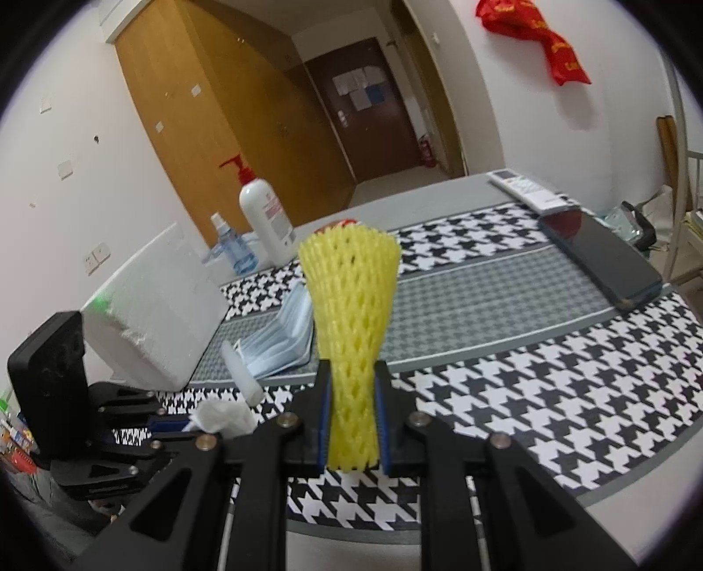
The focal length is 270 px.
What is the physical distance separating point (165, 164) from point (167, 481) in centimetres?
192.0

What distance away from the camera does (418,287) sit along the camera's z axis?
267mm

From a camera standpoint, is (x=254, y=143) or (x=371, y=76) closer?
(x=254, y=143)

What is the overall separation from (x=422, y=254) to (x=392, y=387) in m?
0.243

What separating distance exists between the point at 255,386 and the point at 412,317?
155mm

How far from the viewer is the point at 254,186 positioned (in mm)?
370

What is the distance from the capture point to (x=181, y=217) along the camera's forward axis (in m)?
1.437

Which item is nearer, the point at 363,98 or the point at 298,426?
the point at 298,426

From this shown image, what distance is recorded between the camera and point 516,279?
0.717ft

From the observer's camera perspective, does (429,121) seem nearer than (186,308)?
No

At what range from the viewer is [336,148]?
3162mm

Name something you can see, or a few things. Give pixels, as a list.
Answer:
- dark phone (606, 264)

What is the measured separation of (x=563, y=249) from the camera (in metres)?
0.212

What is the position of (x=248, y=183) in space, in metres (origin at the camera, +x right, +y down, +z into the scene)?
(-0.160, -0.178, 0.368)

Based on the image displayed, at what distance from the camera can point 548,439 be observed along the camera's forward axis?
0.365ft

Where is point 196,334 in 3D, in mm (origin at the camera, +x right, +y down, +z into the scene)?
(-211, 48, 319)

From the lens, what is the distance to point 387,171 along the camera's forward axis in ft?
11.636

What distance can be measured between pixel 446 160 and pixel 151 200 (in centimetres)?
274.0
